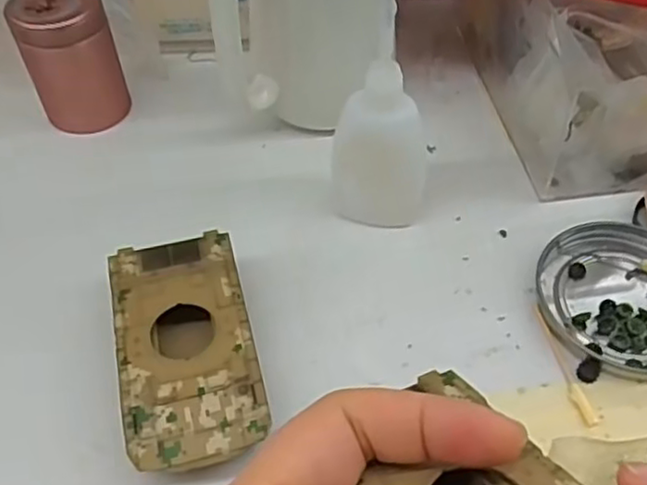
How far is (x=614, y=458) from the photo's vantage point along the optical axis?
0.218 metres

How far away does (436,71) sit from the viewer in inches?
16.03

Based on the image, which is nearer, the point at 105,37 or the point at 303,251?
the point at 303,251

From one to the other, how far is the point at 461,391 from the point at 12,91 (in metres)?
0.315

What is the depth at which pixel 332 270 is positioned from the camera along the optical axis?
312 millimetres

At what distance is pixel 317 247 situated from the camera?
32.1 cm

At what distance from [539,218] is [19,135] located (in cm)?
28.1

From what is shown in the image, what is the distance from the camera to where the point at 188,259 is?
28.5 centimetres

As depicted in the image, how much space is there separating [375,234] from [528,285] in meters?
0.075

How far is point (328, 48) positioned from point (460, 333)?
6.11 inches

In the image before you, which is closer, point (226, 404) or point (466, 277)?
point (226, 404)

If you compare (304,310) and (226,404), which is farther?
(304,310)

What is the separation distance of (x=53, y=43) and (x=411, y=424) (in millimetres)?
272

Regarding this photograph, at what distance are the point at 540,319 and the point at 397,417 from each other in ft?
0.490

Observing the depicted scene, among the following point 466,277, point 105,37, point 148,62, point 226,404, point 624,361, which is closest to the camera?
point 226,404

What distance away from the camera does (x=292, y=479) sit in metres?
0.155

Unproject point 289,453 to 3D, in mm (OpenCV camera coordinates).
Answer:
(-8, 49, 158)

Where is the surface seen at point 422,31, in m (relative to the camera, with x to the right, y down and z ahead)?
(0.063, -0.133, 0.428)

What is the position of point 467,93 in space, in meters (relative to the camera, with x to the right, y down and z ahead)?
(0.084, -0.087, 0.391)

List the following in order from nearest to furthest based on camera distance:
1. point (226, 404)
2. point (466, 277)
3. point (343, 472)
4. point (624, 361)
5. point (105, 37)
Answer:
point (343, 472), point (226, 404), point (624, 361), point (466, 277), point (105, 37)

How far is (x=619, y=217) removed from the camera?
32.8 cm

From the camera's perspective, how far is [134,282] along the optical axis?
27.9cm

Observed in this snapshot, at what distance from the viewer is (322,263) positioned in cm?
31.5
